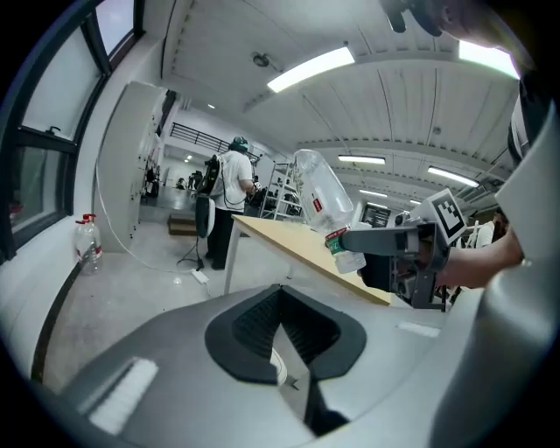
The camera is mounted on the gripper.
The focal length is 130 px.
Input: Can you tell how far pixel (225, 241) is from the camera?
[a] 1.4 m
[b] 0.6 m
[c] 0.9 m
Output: a
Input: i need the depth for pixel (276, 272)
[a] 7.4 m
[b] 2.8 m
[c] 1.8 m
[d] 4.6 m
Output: c
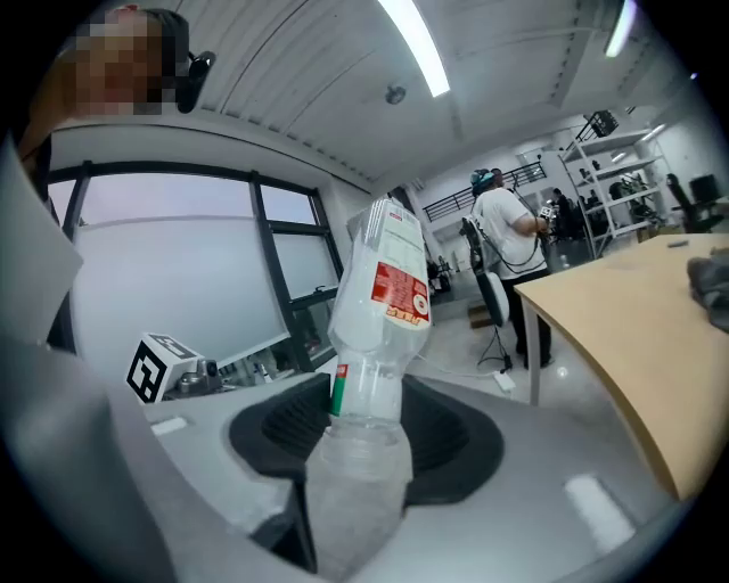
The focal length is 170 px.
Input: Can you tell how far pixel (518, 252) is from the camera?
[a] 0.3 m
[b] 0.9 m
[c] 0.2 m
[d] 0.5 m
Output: b
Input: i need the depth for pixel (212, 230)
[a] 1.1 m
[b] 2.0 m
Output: a
